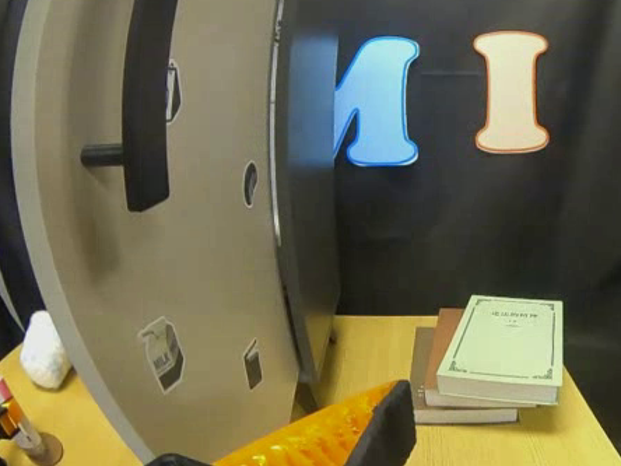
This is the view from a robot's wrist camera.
the depth at point (297, 374)? -> I'd say 56.5 centimeters.
What's the distance between point (616, 319) and point (424, 361)? -> Approximately 54.5 centimeters.
Find the distance between point (530, 84) and the camera. -> 79.7 centimeters from the camera.
need distance point (530, 220) to point (558, 84) -> The distance is about 34.3 centimeters.
How far are point (297, 374) and point (203, 228) from each other? -> Around 31.4 centimeters.
